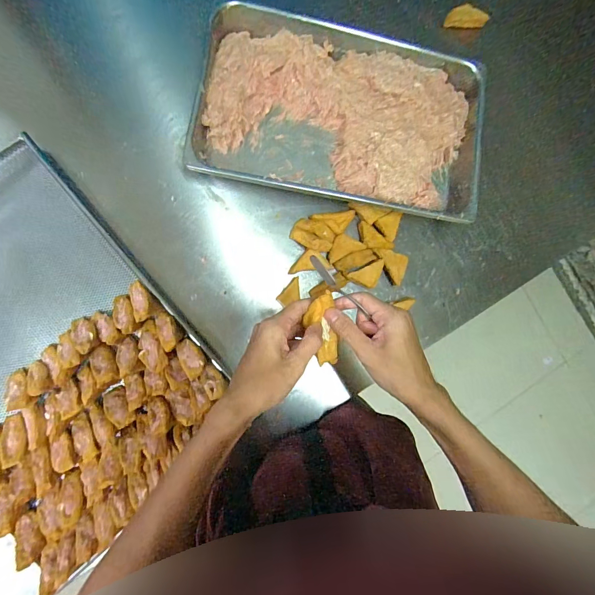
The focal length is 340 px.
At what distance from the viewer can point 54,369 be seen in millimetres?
547

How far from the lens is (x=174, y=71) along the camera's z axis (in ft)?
3.614

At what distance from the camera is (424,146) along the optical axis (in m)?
0.645

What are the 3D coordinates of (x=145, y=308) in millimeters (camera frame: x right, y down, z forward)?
(-250, 17, 548)

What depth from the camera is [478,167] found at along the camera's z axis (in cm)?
63.9

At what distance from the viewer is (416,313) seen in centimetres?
68.2

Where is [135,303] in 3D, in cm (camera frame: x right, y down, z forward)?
(-27.0, 0.9, 55.7)

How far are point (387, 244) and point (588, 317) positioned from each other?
81.55 inches

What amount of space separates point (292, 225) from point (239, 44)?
1.118 feet

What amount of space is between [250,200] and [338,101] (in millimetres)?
252

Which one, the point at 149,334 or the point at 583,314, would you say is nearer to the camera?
the point at 149,334

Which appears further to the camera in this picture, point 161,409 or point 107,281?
point 107,281

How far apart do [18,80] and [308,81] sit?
1015 mm

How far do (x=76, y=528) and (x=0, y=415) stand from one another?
23.2 centimetres

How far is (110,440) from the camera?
0.537 metres

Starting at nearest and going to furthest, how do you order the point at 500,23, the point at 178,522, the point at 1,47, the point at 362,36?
the point at 178,522, the point at 362,36, the point at 500,23, the point at 1,47

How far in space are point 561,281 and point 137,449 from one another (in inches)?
91.96

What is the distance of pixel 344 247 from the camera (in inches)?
25.00

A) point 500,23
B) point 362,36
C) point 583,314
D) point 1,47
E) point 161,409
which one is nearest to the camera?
point 161,409

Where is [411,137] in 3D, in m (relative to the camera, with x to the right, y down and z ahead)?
(0.220, -0.310, 0.646)

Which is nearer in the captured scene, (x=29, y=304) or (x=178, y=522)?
(x=178, y=522)

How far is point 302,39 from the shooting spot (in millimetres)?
632

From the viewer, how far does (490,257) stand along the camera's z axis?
0.717m
